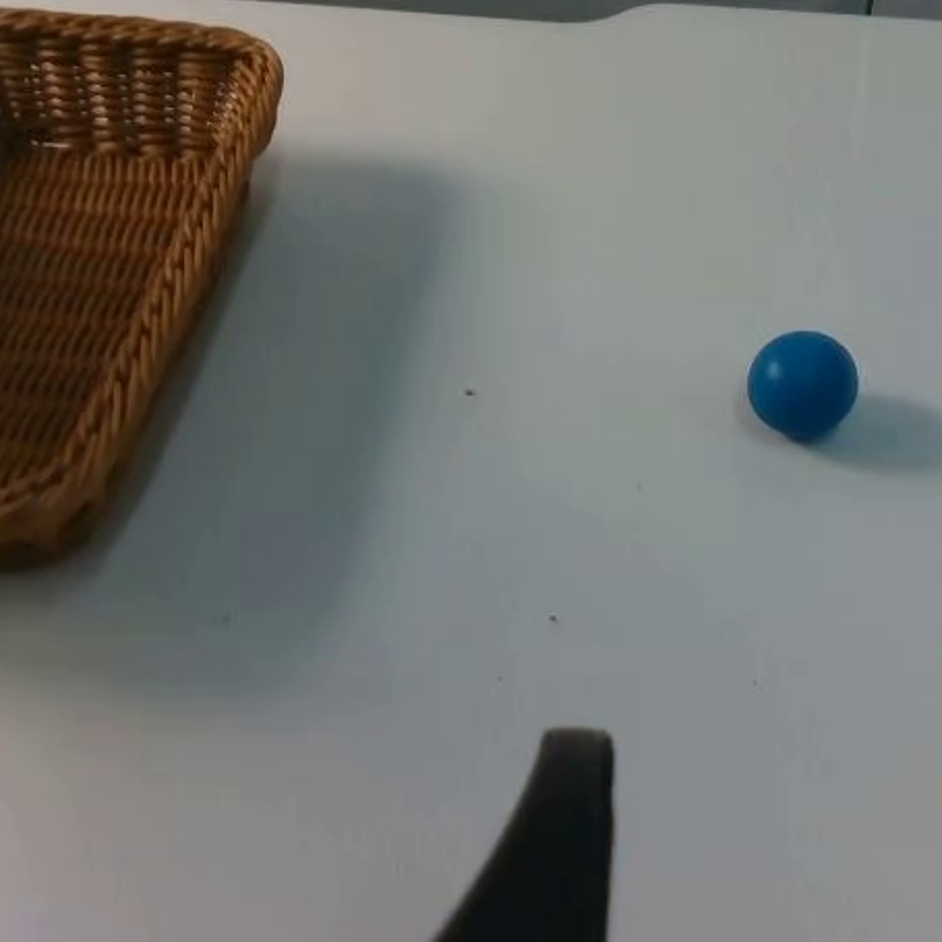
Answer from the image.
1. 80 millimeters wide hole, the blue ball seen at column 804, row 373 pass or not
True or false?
true
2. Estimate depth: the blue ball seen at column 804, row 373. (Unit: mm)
491
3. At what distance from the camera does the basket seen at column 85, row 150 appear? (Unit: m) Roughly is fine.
0.62
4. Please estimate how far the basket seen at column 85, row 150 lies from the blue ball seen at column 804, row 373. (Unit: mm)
373
